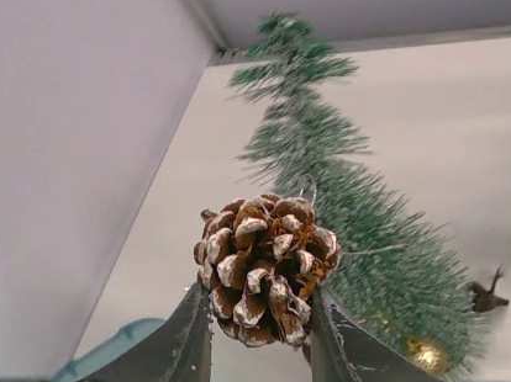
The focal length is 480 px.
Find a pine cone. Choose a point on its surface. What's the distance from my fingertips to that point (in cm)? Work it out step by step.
Where the fingertips would meet: pixel (266, 295), depth ≈ 14.9 cm
Pine cone: pixel (263, 255), depth ≈ 14.1 cm
Ahead = object depth - fingertip depth = 14.1 - 14.9 = -0.8 cm
Right of the fingertips ≈ -0.1 cm
Down from the fingertips ≈ -1.2 cm
Total distance = √(ahead² + right² + down²) = √((-0.8)² + (-0.1)² + (-1.2)²) = 1.4 cm
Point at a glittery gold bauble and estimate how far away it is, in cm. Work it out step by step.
Position in the image: (425, 354)
Edges: (408, 342), (449, 368)
Apparent size = √((449 - 408)² + (368 - 342)²) = 49 px
Physical size ≈ 4.2 cm
Depth = focal length · physical size / apparent size = 480 · 4.2 / 49 = 41.1 cm
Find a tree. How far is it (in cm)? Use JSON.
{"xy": [398, 280], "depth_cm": 37.5}
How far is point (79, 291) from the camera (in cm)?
80.0
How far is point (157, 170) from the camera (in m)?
0.907
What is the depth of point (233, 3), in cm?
93.9
